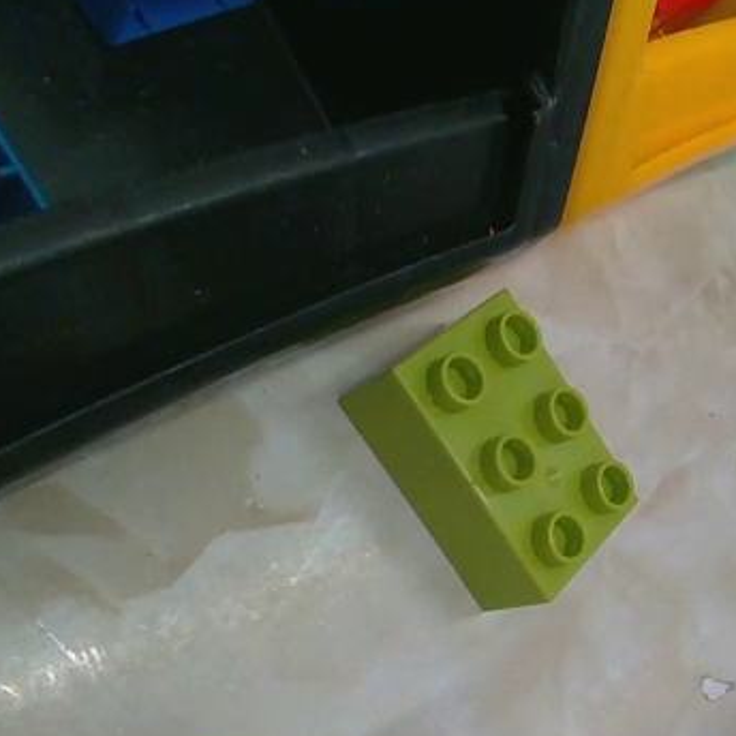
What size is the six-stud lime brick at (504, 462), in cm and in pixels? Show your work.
Real size ≈ 4.5 cm
Edge pixels: (426, 345), (576, 569)
Size in the image = sqrt((576 - 426)^2 + (569 - 345)^2) = 270 px
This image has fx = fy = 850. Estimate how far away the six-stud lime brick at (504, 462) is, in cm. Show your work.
Distance = focal length * real size / size in the image = 850 * 4.5 / 270 = 14.2 cm
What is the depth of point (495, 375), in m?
0.15
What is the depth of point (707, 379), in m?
0.21
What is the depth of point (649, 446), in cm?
19.7
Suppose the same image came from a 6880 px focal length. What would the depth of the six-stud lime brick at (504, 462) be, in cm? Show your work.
Distance = focal length * real size / size in the image = 6880 * 4.5 / 270 = 114.7 cm
